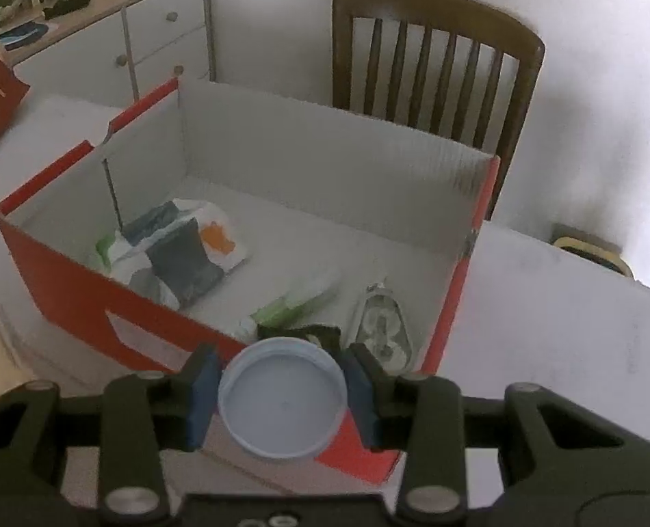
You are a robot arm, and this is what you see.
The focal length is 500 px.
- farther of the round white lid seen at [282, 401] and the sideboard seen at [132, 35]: The sideboard
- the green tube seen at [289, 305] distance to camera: 361 millimeters
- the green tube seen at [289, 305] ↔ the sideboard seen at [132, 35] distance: 826 millimeters
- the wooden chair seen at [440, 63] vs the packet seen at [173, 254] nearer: The packet
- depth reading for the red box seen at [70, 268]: 257 millimeters
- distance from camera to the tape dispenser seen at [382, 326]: 352 millimeters
